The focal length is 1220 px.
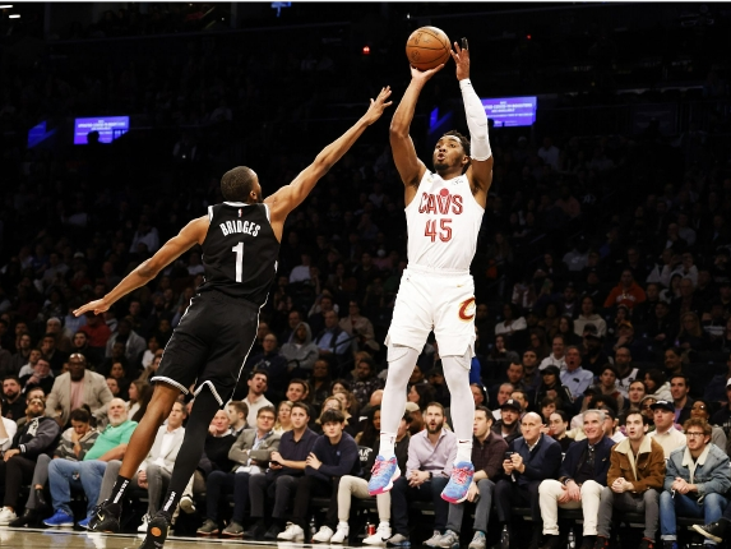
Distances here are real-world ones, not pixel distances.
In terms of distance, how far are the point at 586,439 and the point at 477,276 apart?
23.0ft

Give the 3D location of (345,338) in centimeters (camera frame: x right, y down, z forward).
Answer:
(-29, 90, 1700)

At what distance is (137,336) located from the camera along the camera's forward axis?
1788 centimetres

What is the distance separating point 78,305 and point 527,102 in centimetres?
951

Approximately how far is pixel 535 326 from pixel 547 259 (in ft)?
7.85

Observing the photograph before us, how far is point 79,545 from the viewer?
34.4 ft

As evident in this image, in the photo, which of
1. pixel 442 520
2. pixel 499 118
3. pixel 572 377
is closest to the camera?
pixel 442 520

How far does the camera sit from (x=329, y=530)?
12705mm

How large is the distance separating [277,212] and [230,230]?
0.34 m

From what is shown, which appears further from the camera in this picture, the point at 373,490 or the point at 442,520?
the point at 442,520

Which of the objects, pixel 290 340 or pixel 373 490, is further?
pixel 290 340

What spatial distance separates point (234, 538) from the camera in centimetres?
1305

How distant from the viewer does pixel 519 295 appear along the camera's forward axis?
17.9 m

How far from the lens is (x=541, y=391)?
1404 cm

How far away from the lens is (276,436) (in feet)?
44.6

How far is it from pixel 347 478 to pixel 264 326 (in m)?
4.59

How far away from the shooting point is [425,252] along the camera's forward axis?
8.48 metres

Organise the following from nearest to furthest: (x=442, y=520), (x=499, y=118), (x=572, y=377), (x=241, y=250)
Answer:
(x=241, y=250), (x=442, y=520), (x=572, y=377), (x=499, y=118)

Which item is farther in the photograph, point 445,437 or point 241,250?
point 445,437

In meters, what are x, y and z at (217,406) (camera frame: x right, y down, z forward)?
(-0.96, 0.85, 7.87)

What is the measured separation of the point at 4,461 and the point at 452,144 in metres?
8.24

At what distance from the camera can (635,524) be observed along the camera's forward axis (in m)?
12.2

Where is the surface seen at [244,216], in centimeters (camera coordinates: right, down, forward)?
(-80, -38, 799)
